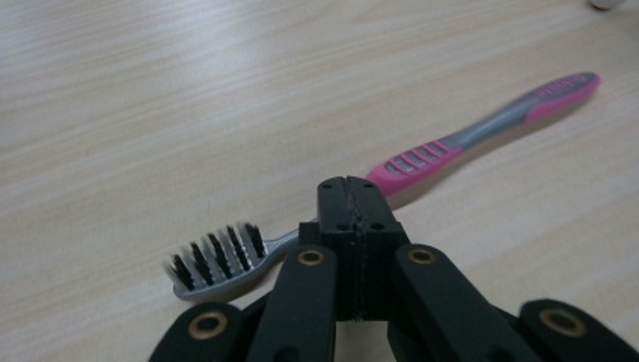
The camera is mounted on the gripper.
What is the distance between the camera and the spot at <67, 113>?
That's 5.8 in.
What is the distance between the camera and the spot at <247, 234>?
That's 3.7 in.
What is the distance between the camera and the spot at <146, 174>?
That's 5.1 in.
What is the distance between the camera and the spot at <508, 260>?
That's 4.2 in.
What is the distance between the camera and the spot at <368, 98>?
That's 5.7 in.
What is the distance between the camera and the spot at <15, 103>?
That's 6.0 in.
